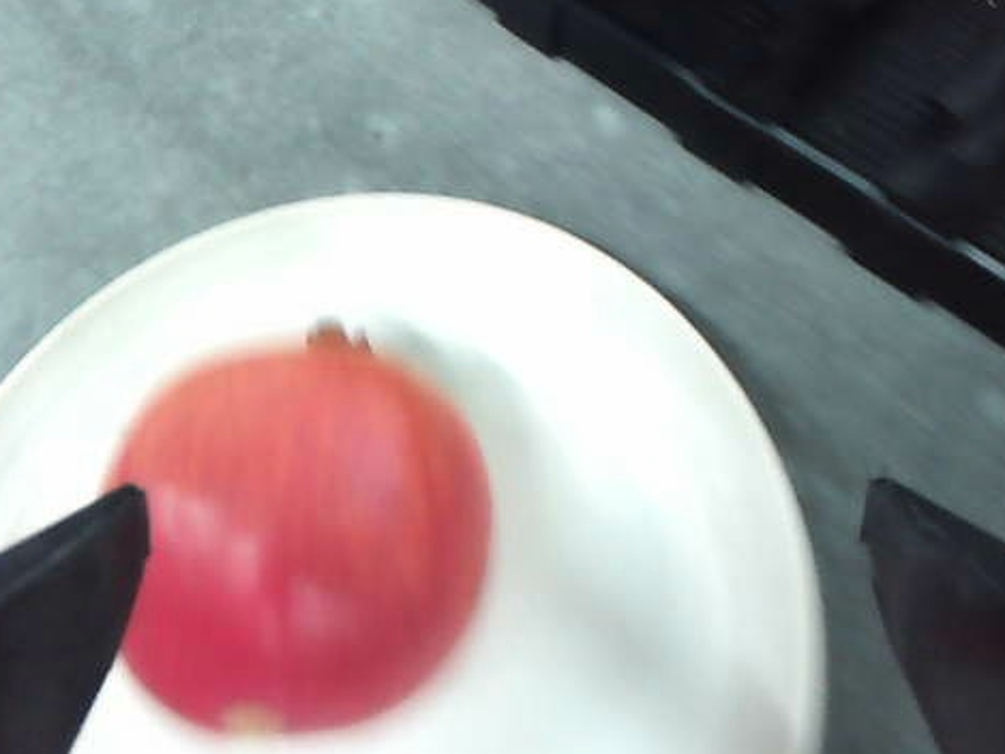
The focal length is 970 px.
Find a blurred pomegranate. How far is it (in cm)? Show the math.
Position in the image: (305, 538)
Endpoints: (290, 348), (318, 728)
Span in the image = sqrt((318 - 290)**2 + (728 - 348)**2) = 381 px
True span ~ 7.0 cm
Depth = focal length * true span / span in the image = 970 * 7.0 / 381 = 17.8 cm
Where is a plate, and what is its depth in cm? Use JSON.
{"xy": [701, 480], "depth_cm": 21.4}
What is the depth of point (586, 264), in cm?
23.2
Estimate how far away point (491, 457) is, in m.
0.239
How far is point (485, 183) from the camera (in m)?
0.273
